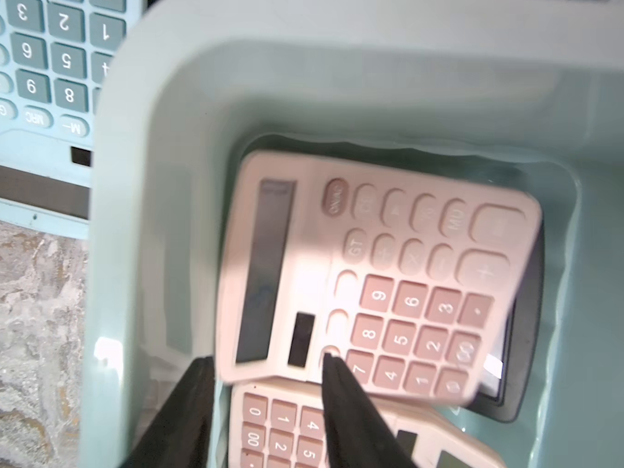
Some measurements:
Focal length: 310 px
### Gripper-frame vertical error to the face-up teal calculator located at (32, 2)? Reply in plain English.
It's 10.0 cm up.

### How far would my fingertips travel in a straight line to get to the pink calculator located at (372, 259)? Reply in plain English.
Looks like 7.9 cm.

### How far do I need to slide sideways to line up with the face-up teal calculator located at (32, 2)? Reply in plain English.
11.8 cm left, approximately.

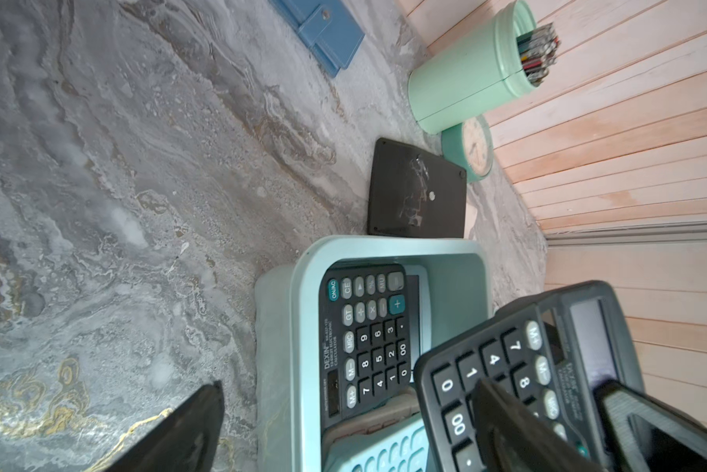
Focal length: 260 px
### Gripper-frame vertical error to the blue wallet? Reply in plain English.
It's 15.7 cm up.

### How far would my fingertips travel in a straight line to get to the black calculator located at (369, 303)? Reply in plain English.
Looks like 13.3 cm.

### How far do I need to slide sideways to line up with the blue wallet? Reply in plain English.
2.4 cm left, approximately.

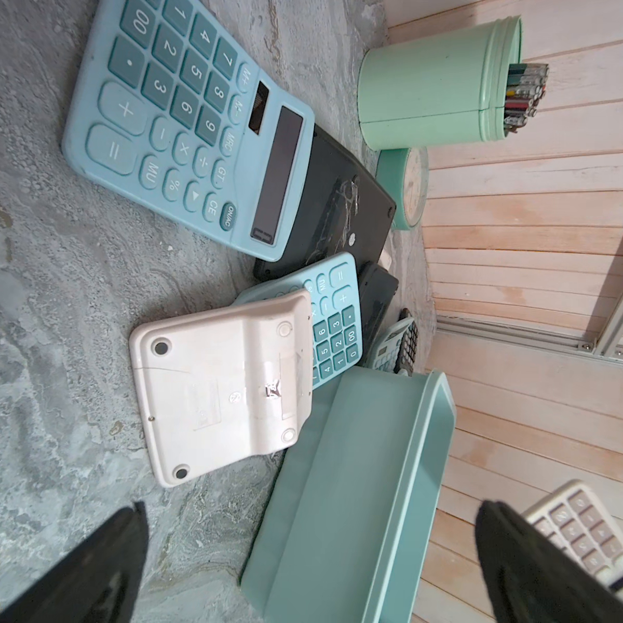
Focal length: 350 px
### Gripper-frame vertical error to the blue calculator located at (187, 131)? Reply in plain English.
It's 8.8 cm up.

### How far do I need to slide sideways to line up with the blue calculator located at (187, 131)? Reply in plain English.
7.4 cm left, approximately.

